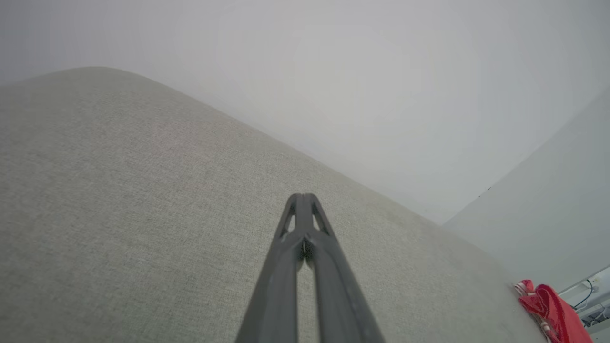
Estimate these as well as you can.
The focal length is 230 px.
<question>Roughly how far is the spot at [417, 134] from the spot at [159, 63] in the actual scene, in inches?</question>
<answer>approximately 23.8 inches</answer>
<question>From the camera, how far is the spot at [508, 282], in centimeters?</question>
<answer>approximately 39.1 centimeters</answer>
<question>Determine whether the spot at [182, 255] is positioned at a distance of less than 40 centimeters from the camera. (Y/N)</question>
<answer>Y</answer>
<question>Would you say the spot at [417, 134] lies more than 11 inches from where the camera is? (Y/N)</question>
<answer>Y</answer>
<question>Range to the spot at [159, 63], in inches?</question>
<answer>approximately 19.1 inches</answer>
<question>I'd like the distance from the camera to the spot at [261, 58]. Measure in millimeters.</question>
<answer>approximately 480 millimeters</answer>
